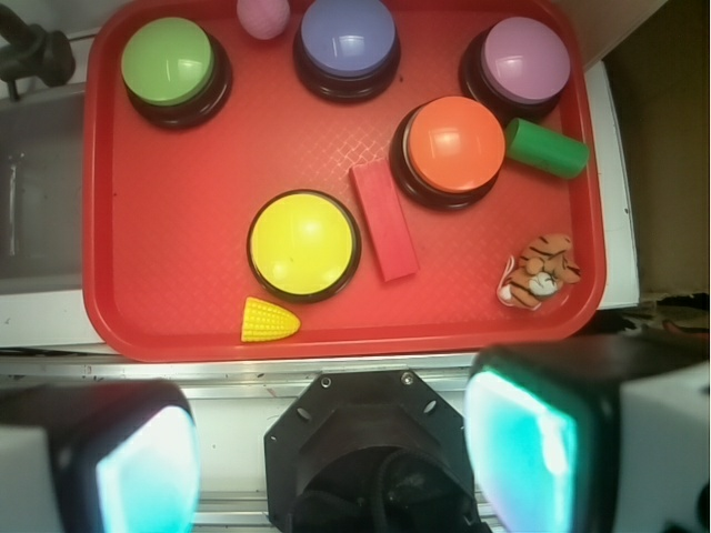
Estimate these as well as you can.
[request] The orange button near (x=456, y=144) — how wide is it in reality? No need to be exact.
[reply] 8 cm.
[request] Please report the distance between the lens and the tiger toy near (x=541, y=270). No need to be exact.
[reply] 27 cm.
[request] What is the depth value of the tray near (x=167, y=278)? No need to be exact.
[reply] 29 cm.
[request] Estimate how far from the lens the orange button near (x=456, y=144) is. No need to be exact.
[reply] 26 cm.
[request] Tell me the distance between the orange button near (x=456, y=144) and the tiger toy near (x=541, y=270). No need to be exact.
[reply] 11 cm.
